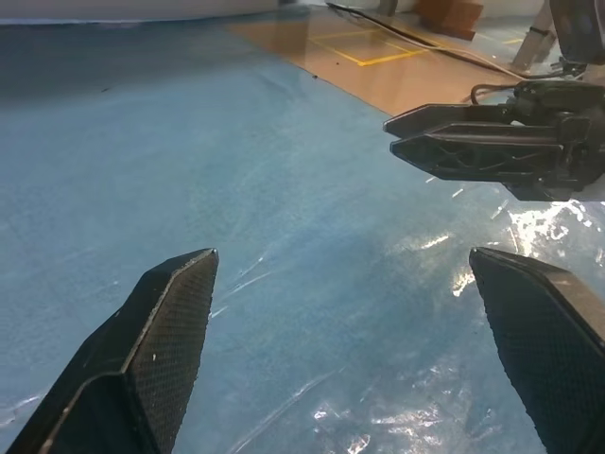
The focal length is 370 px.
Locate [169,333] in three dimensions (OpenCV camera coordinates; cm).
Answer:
(-2.7, 2.1, 7.4)

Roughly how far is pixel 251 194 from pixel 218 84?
205 mm

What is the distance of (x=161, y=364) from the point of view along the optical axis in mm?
69

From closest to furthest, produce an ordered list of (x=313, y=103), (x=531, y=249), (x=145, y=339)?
(x=145, y=339) < (x=531, y=249) < (x=313, y=103)

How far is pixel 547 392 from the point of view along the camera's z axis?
0.072 metres

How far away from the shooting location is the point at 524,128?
0.183 metres

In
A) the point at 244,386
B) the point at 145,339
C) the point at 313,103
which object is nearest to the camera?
the point at 145,339

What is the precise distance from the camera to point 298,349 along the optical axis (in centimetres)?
18.5

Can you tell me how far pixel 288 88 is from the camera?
0.437 meters

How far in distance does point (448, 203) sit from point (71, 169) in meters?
0.290

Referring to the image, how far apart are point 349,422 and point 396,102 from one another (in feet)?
1.288

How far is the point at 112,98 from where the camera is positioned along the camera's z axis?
0.349 m

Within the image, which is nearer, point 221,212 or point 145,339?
point 145,339

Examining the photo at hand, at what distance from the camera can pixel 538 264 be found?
81 millimetres

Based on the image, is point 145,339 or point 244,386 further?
point 244,386

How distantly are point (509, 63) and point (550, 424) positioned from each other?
790 mm

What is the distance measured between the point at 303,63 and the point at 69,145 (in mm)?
332

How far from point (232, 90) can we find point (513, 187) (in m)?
0.313

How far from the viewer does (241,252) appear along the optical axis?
0.228m

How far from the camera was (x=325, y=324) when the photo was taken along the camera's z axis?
0.653 ft

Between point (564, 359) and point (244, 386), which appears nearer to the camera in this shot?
point (564, 359)

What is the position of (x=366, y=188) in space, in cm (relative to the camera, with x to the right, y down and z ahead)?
(5.1, -3.4, 30.4)

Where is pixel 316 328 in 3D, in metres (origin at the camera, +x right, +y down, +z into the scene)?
(0.007, 0.052, 0.196)
